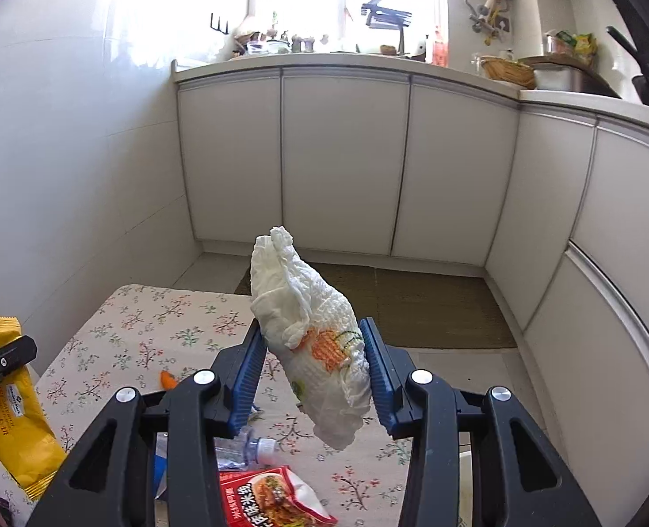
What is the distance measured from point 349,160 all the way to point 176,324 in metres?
0.684

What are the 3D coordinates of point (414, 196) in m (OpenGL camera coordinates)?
(0.300, 0.223, -0.858)

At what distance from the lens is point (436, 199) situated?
0.851 metres

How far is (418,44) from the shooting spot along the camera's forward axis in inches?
35.39

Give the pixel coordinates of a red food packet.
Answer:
(275, 506)

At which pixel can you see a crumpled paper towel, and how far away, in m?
(314, 342), 0.096 m

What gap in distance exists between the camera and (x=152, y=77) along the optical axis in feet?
1.929

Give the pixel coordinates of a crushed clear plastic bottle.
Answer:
(248, 449)

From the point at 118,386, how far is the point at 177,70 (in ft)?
3.164

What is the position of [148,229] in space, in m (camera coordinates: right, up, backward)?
(-0.576, 0.109, -0.758)

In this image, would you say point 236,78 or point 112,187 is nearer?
point 112,187

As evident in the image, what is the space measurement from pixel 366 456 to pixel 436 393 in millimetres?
273

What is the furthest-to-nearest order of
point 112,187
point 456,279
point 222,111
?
point 456,279 > point 222,111 > point 112,187

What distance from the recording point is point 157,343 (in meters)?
0.370

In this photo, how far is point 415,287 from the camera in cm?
97.2

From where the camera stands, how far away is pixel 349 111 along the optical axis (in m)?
0.738

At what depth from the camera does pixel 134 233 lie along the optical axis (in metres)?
0.688

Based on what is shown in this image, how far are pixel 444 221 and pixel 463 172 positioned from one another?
188 millimetres

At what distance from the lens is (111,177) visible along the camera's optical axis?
0.551 m

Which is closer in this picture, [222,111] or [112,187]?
[112,187]
